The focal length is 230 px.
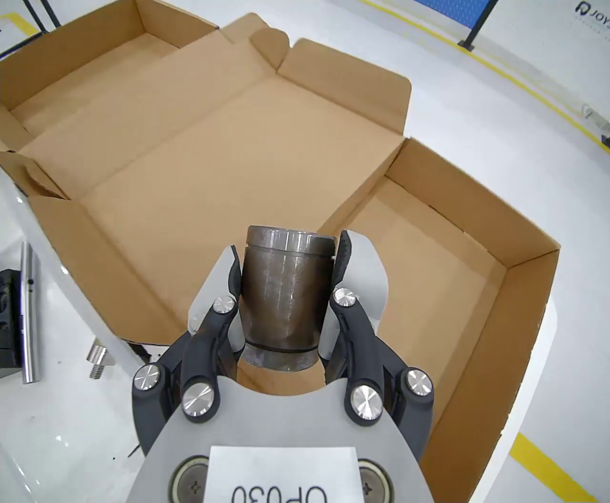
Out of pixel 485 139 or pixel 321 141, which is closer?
pixel 321 141

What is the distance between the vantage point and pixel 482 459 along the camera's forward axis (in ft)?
0.56

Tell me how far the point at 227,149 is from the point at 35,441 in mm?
329

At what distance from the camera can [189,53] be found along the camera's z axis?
11.22 inches

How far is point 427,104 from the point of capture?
156.0 cm

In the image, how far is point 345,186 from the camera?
0.24 metres

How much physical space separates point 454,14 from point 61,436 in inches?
126.00

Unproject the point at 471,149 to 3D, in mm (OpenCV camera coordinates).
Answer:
(1032, -629, 1446)

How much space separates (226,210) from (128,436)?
0.21m

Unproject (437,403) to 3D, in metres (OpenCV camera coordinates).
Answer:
(0.131, 0.153, 0.234)

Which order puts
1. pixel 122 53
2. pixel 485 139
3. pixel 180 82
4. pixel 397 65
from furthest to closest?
pixel 397 65 > pixel 485 139 > pixel 122 53 > pixel 180 82

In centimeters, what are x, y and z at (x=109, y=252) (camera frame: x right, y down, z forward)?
(-16.5, 0.2, 18.0)

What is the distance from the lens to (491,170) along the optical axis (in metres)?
1.40

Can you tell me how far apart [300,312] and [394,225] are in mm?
236

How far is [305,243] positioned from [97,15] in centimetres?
55.9

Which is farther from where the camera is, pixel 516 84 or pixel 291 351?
pixel 516 84

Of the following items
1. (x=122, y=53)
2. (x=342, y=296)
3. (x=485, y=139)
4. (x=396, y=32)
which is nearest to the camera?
(x=342, y=296)

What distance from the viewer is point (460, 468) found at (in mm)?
176

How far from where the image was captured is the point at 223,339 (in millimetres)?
80

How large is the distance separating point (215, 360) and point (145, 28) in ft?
1.99

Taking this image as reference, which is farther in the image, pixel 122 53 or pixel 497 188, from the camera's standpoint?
pixel 497 188

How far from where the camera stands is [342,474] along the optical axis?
4.9 centimetres

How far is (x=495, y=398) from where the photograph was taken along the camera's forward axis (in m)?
0.20
